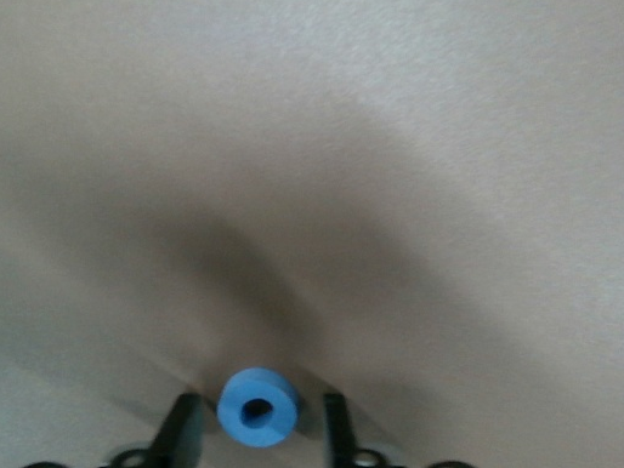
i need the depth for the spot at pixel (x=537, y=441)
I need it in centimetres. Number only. 15.7
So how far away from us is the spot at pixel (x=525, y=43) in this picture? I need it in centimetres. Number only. 12.5
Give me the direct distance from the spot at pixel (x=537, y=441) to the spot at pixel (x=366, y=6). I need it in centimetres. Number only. 14.5
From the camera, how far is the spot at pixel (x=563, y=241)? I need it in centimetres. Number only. 13.9
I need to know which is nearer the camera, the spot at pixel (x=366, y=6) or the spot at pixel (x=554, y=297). spot at pixel (x=366, y=6)
